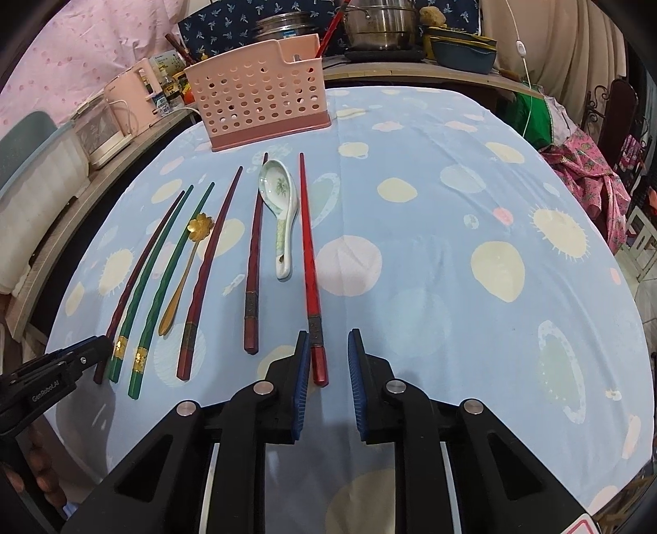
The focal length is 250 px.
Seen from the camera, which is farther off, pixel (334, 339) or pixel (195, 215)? pixel (195, 215)
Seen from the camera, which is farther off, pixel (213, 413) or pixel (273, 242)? pixel (273, 242)
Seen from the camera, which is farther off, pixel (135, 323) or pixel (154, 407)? pixel (135, 323)
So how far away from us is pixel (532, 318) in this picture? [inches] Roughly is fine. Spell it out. five inches
